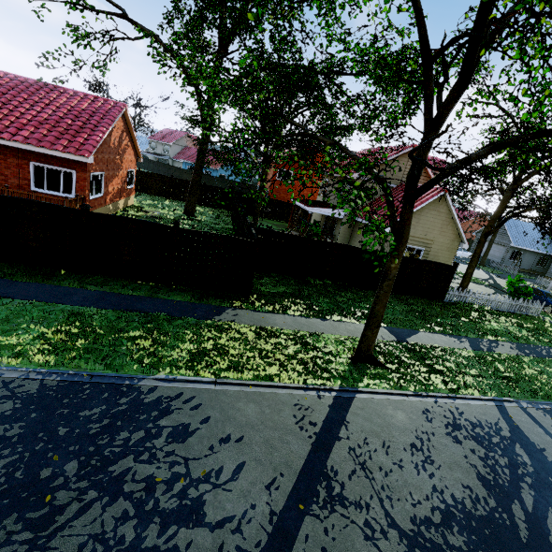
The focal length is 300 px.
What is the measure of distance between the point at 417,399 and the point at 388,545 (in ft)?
15.3

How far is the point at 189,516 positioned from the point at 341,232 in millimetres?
22749

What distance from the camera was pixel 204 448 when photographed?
5.81 m

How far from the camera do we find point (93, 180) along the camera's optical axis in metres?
16.5

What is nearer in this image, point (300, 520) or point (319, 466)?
point (300, 520)

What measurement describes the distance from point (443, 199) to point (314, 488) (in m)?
20.3

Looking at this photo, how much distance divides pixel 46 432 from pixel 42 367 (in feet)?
6.51

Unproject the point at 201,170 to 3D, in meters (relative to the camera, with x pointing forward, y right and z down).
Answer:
(24.78, -6.17, -8.75)

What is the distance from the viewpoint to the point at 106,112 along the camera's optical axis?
1749 cm

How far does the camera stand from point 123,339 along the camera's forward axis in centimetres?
829

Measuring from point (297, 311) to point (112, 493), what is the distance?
335 inches

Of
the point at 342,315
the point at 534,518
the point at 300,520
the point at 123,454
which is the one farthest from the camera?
the point at 342,315

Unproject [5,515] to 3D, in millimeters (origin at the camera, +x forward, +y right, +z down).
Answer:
(4202, -3730, 3292)

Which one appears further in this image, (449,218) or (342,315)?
(449,218)

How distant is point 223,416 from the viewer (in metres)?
6.63

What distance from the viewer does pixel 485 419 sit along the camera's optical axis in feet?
28.3

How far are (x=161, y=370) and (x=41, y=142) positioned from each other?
14.0m

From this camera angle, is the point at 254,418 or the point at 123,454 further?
the point at 254,418

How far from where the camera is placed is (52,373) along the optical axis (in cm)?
674

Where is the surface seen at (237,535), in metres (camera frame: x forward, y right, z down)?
(4.58, -0.58, 3.91)

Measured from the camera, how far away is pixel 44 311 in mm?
8631

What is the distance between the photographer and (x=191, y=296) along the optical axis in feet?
37.9

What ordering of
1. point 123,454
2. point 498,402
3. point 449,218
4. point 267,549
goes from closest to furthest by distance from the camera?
point 267,549
point 123,454
point 498,402
point 449,218
